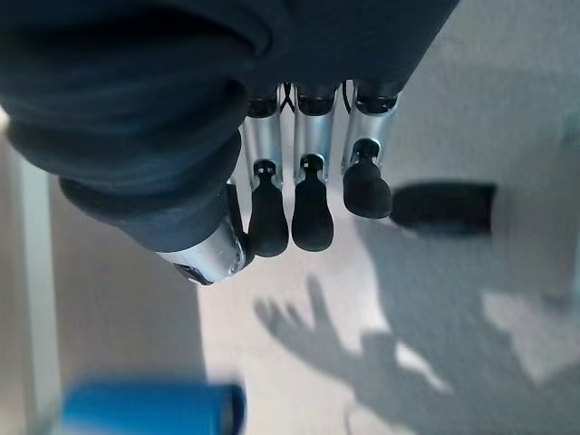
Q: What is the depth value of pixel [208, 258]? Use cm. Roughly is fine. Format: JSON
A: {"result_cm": 10}
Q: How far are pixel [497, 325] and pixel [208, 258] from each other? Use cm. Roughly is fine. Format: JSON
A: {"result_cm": 47}
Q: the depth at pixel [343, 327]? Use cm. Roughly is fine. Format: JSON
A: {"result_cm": 44}
